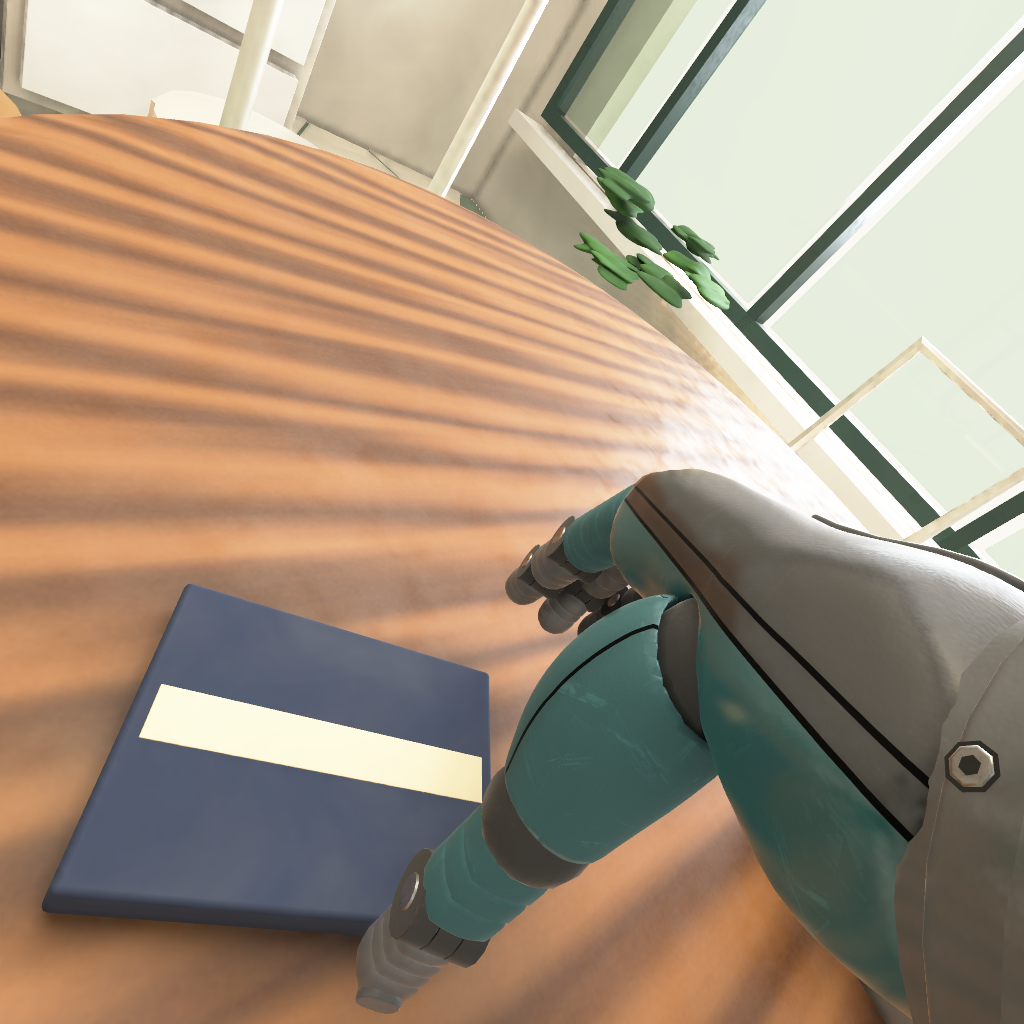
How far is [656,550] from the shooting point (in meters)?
0.108

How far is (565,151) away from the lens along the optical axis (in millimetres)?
2943

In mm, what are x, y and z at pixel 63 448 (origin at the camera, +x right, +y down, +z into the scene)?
(-168, -24, 218)

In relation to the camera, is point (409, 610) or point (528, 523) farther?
point (528, 523)

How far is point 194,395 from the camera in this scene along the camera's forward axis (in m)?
0.271

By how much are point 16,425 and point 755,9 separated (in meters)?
2.893

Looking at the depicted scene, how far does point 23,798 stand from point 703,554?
0.182 m

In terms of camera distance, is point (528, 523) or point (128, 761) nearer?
point (128, 761)

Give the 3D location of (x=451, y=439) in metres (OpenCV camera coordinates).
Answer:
(-0.038, -0.046, 0.369)

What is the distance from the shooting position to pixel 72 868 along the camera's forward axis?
5.34 inches

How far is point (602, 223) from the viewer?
8.096ft

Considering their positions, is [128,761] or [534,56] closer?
[128,761]

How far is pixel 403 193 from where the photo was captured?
0.601m

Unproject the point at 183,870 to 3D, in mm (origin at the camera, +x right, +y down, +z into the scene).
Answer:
(-83, 90, 147)

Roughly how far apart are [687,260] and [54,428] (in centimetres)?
193.4

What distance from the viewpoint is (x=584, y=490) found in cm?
42.7

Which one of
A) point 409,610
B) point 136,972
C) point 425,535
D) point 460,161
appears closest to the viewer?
point 136,972

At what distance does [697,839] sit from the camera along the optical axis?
27.6 centimetres

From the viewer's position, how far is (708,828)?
0.935ft

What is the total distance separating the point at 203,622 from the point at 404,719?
7.5 centimetres

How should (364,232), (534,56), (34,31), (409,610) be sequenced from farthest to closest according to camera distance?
(534,56) → (34,31) → (364,232) → (409,610)

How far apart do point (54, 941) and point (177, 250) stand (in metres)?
0.326

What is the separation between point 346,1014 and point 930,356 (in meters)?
1.610
